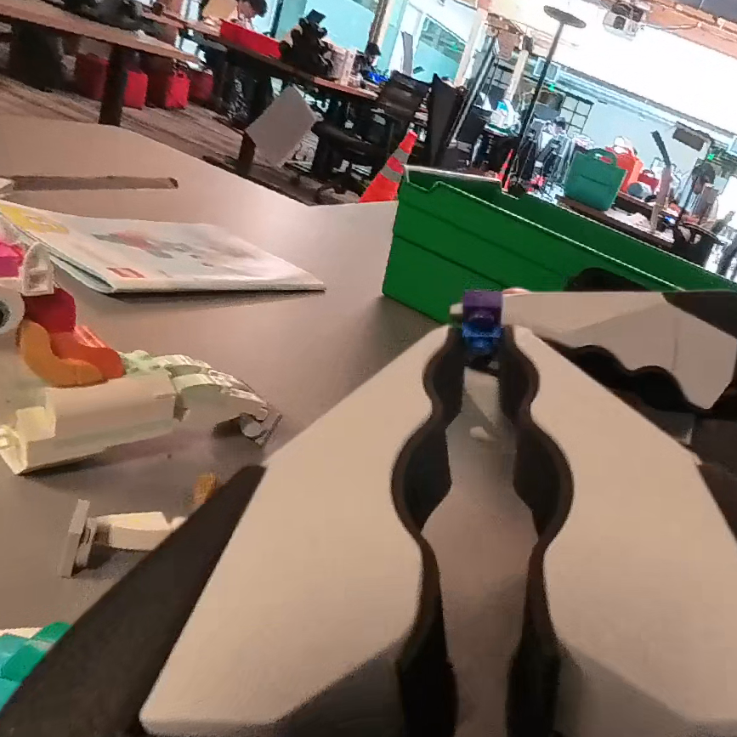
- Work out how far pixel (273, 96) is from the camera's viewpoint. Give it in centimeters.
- I'd say 497.7cm.
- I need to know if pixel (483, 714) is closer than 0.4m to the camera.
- Yes.
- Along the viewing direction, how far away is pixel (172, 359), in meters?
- Maybe 0.292m.
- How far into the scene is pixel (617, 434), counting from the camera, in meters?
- Looks like 0.096m.
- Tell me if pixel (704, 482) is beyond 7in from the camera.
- No.
